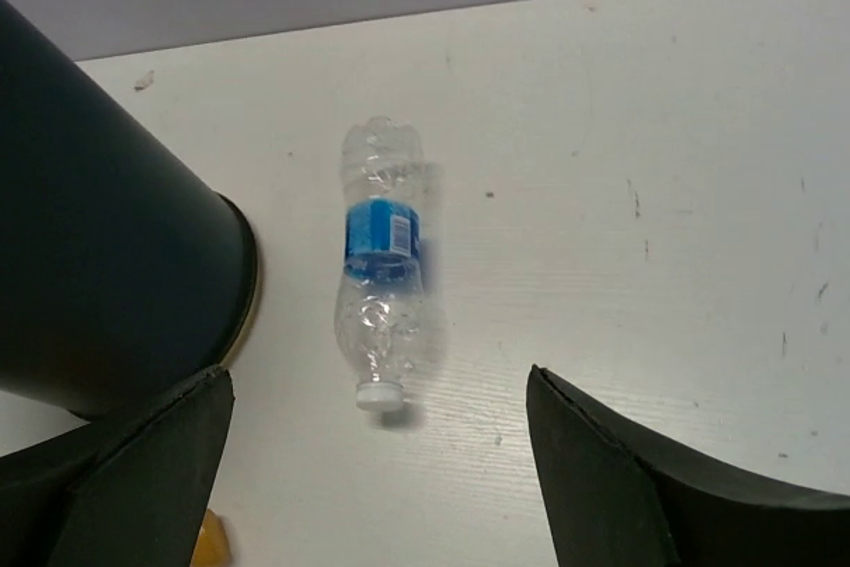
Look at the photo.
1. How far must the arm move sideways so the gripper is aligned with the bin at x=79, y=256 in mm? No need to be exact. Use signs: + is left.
186
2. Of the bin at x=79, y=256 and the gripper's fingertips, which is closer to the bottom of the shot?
the gripper's fingertips
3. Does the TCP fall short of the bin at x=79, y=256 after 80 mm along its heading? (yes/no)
yes
